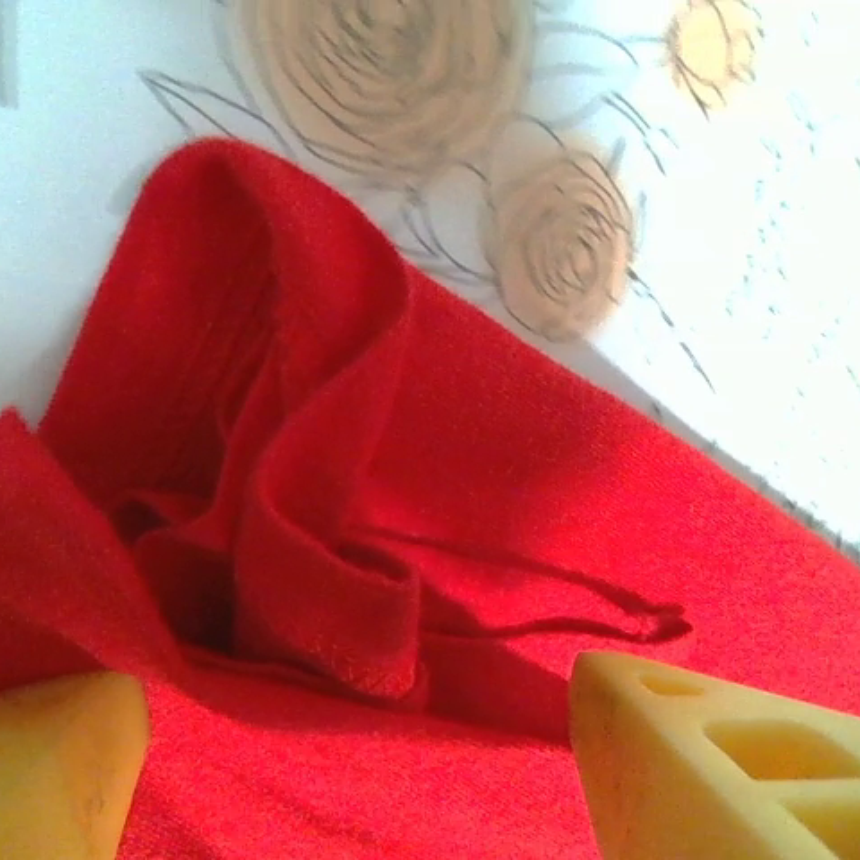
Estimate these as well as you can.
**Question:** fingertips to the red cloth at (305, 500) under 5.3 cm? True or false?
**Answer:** True

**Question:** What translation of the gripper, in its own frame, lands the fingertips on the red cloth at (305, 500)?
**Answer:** Left by 0.6 cm, up by 2.2 cm and forward by 1.1 cm

